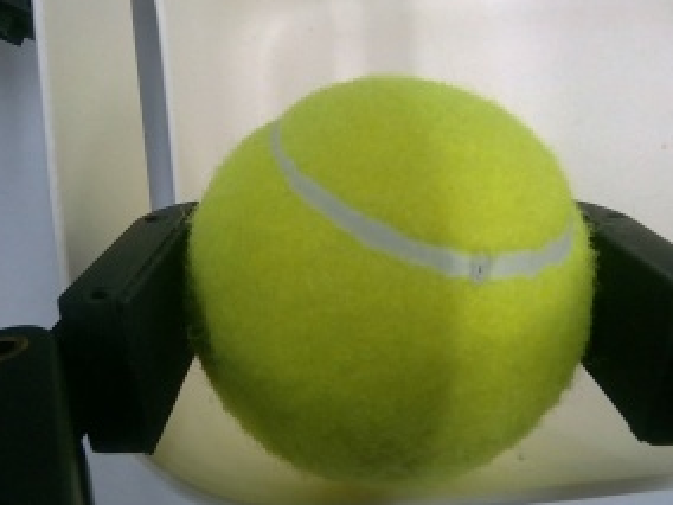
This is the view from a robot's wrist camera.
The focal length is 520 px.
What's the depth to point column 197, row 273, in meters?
Roughly 0.081 meters.
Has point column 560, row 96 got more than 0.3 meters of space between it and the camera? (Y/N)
N.
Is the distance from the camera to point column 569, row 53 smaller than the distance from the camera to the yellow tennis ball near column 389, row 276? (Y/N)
N.
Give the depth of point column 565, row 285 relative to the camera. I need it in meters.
Somewhere near 0.076 meters.
